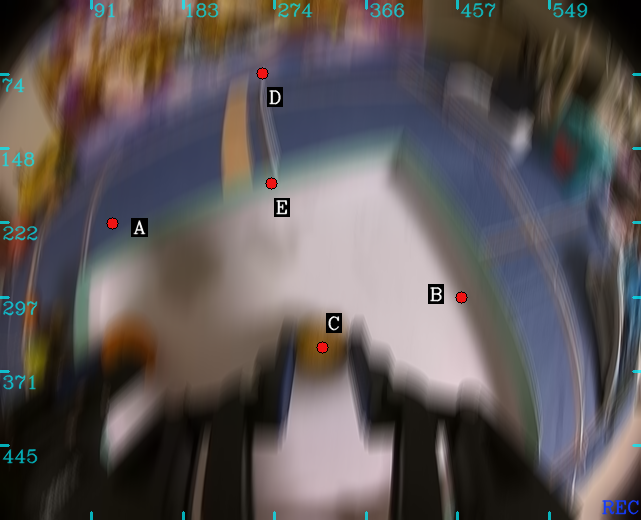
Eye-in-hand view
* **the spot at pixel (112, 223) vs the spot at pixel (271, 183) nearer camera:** spot at pixel (271, 183)
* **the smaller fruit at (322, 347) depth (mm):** 108
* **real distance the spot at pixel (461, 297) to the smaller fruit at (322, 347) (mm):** 94
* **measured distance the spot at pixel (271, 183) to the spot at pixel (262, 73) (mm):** 230
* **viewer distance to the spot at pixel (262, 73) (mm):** 239
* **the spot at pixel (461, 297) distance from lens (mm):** 136
